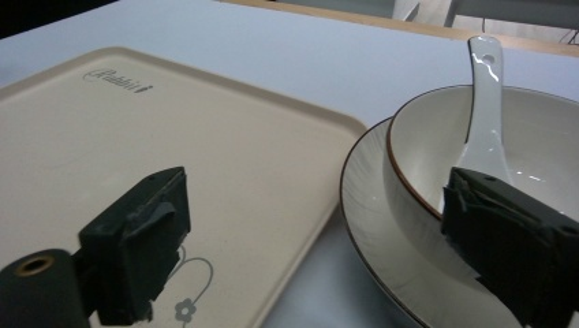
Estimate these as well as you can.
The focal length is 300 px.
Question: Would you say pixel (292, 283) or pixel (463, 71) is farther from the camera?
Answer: pixel (463, 71)

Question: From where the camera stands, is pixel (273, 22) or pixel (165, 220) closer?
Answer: pixel (165, 220)

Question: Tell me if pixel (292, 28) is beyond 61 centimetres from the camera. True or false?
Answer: false

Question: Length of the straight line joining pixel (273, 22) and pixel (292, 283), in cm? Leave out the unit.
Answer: 41.4

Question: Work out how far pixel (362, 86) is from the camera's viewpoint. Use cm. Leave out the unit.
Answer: 31.6

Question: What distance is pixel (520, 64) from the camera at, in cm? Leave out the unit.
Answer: 33.7

